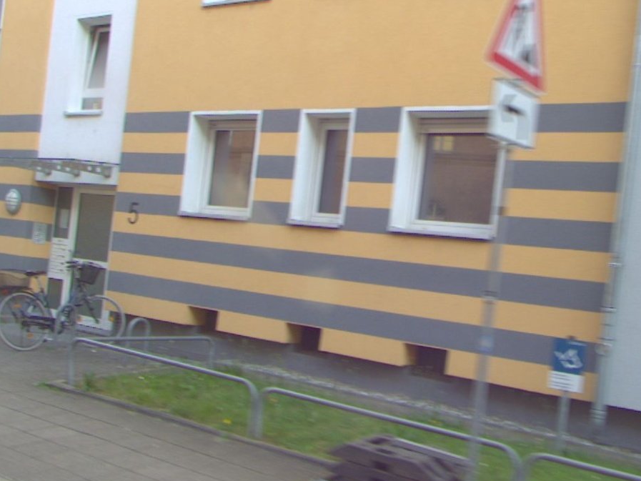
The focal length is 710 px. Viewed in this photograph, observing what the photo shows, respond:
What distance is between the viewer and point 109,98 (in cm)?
1118

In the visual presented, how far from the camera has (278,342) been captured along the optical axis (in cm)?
877

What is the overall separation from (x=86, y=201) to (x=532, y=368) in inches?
313

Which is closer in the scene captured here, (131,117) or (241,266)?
(241,266)

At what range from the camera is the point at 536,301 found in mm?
6883

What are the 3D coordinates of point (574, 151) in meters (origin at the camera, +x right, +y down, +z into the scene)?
(2.51, -0.85, 6.82)

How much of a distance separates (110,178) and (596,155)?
723 cm

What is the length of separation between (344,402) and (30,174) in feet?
23.5

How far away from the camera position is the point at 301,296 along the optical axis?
8.65 meters

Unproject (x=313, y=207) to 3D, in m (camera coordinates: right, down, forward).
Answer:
(-0.07, -0.40, 9.11)

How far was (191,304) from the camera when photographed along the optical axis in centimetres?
970

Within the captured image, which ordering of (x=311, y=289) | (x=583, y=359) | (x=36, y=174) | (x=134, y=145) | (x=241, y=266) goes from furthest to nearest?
(x=36, y=174)
(x=134, y=145)
(x=241, y=266)
(x=311, y=289)
(x=583, y=359)

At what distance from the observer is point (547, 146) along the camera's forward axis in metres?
6.99

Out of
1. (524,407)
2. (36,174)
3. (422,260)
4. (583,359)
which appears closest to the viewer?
(583,359)

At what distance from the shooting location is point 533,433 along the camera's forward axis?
21.5 ft

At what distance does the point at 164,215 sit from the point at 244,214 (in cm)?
119

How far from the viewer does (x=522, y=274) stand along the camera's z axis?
7.03 m

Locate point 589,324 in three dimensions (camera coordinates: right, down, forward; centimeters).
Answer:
(260, 78, 655)

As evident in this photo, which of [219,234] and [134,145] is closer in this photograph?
[219,234]

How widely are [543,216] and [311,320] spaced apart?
306 cm

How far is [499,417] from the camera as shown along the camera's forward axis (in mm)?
7118

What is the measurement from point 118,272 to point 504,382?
6090 mm

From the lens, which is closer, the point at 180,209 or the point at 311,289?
the point at 311,289
